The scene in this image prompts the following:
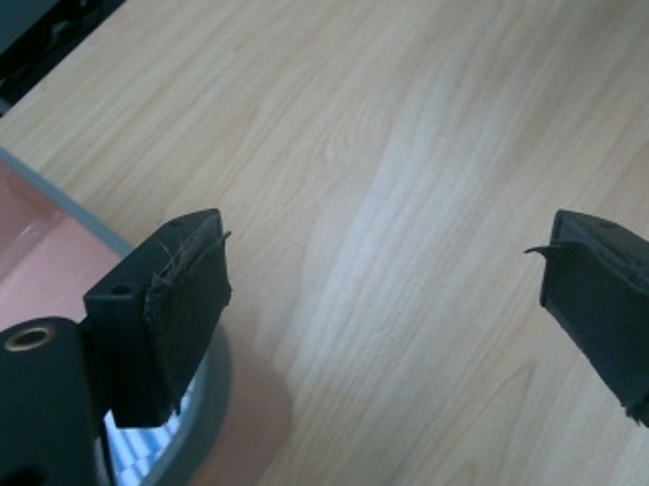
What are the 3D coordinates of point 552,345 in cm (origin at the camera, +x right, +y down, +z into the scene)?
(9.8, 4.4, 18.3)

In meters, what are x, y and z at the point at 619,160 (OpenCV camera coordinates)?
(0.148, -0.041, 0.210)

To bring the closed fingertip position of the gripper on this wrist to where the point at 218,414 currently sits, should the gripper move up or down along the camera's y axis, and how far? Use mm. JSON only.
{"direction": "down", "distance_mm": 50}

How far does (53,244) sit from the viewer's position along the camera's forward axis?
30.8cm

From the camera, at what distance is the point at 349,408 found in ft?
0.652

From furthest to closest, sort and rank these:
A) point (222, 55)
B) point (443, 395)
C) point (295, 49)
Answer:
point (222, 55) > point (295, 49) > point (443, 395)

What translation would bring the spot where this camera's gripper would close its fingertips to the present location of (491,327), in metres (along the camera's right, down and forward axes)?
(0.059, 0.036, 0.084)

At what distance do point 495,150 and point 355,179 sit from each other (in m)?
0.080

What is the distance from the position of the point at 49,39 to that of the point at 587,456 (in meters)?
2.296

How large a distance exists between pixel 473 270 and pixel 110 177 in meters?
0.265

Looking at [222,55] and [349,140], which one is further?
[222,55]

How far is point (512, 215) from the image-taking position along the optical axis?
0.215 metres

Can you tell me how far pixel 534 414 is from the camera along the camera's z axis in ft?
0.570

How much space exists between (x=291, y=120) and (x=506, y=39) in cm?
14.8

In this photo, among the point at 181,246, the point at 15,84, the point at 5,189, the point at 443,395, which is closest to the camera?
the point at 181,246

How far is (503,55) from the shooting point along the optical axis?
0.266m

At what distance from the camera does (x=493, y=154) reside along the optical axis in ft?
0.772

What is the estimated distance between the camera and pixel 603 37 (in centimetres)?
24.8

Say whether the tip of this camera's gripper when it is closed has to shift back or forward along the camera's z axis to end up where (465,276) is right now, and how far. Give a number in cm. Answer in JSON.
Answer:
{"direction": "forward", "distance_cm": 9.8}

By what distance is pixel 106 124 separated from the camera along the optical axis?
14.26 inches

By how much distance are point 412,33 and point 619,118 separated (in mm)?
147

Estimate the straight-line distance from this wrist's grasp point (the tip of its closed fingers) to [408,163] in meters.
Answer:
0.152

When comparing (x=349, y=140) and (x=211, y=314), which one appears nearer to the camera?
(x=211, y=314)

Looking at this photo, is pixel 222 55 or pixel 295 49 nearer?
pixel 295 49

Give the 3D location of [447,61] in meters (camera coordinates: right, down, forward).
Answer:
(0.079, -0.117, 0.278)

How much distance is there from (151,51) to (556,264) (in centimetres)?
39.9

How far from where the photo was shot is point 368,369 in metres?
0.204
